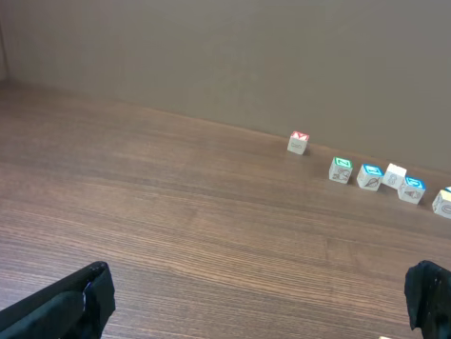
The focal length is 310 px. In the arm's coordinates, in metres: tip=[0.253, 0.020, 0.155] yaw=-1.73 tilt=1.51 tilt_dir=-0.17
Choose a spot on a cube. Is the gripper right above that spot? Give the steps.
Cube: pixel (371, 172)
Where the gripper would land: below the image
Offset right in the image ≈ 0.204 m
Offset up in the image ≈ 0.366 m
Image right, in the arm's axes = (cos(yaw), sin(yaw)) = (cos(-1.73), sin(-1.73)) = (-0.159, -0.987)
Image up, in the arm's axes = (-sin(yaw), cos(yaw)) = (0.987, -0.159)
Move = offset right × image right + offset up × image up = 0.204 × (-0.159, -0.987) + 0.366 × (0.987, -0.159) = (0.329, -0.260) m
New position = tip + move = (0.253, 0.020) + (0.329, -0.260) = (0.582, -0.240) m
Distance to move = √(0.329² + (-0.260)²) = 0.419 m
Lined up (within 0.02 m)? 0.419 ≥ 0.02, so no
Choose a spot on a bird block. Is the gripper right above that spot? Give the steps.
Bird block: pixel (339, 173)
Where the gripper would land: below the image
Offset right in the image ≈ 0.153 m
Offset up in the image ≈ 0.369 m
Image right, in the arm's axes = (cos(yaw), sin(yaw)) = (cos(-1.73), sin(-1.73)) = (-0.159, -0.987)
Image up, in the arm's axes = (-sin(yaw), cos(yaw)) = (0.987, -0.159)
Move = offset right × image right + offset up × image up = 0.153 × (-0.159, -0.987) + 0.369 × (0.987, -0.159) = (0.340, -0.210) m
New position = tip + move = (0.253, 0.020) + (0.340, -0.210) = (0.593, -0.190) m
Distance to move = √(0.340² + (-0.210)²) = 0.400 m
Lined up (within 0.02 m)? 0.400 ≥ 0.02, so no
